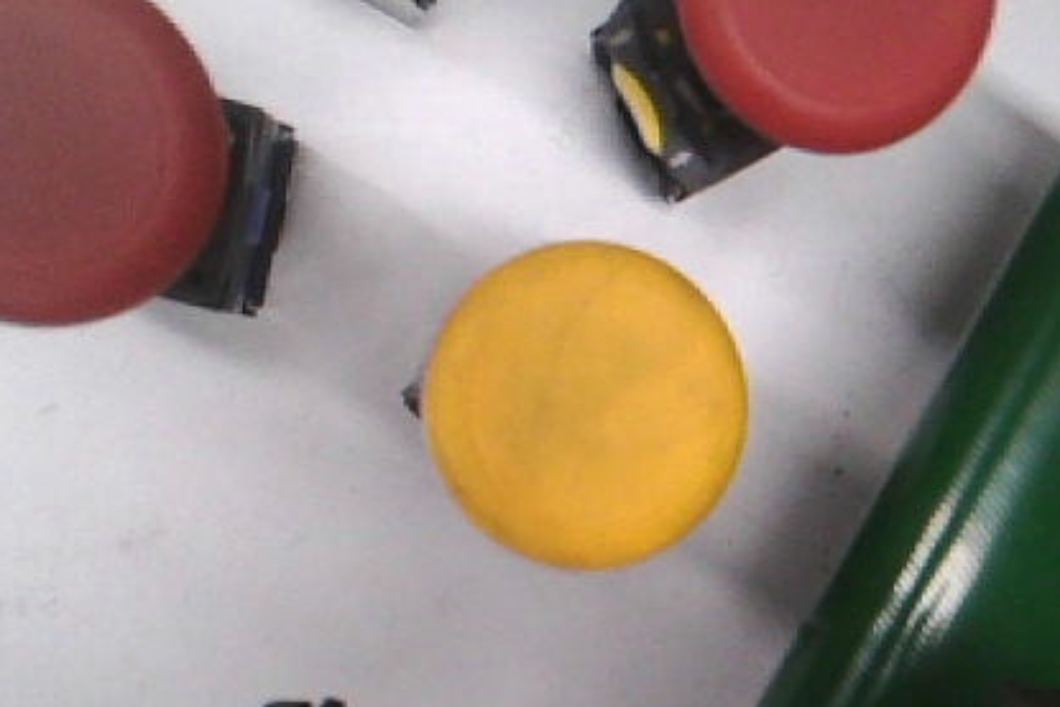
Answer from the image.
To get to the yellow button at (583, 386), must the red button at (833, 42) move right or left in the picture?
Answer: Left
Measured from the yellow button at (583, 386), is the red button at (833, 42) up or down in the camera frame?
Answer: Up
Does the yellow button at (583, 386) have a width larger than 70 mm?
Answer: Nope
